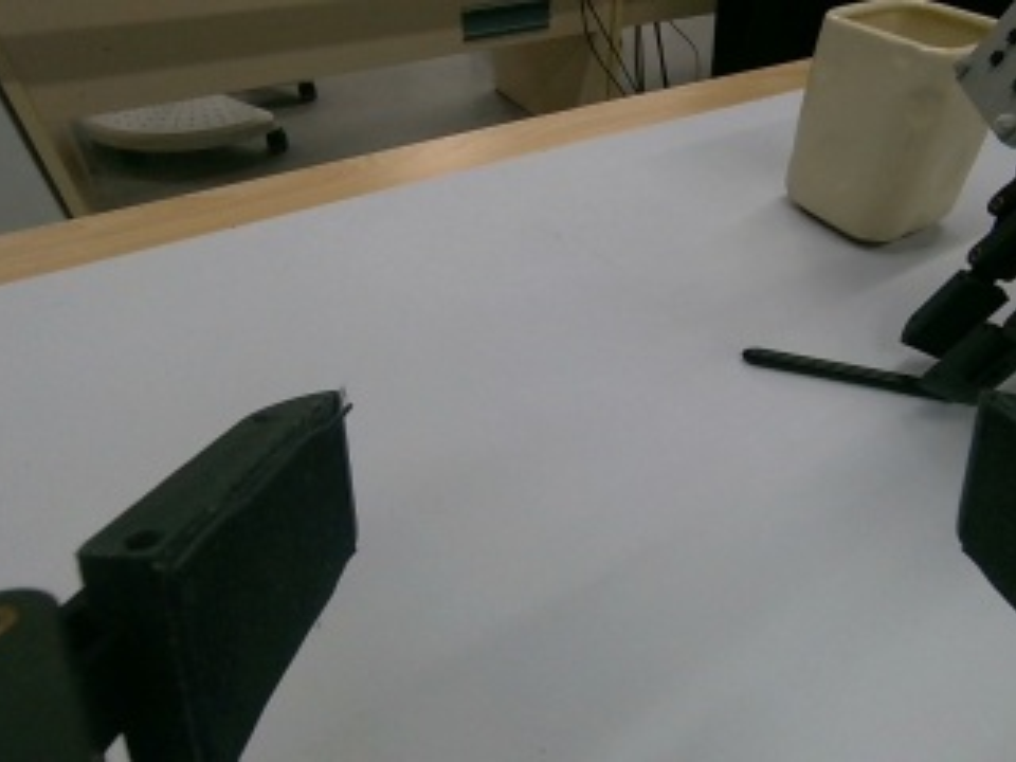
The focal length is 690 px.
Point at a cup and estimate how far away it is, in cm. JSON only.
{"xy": [890, 134], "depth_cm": 34.6}
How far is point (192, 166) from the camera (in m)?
1.713
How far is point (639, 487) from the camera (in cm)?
25.9
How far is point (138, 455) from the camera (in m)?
0.260
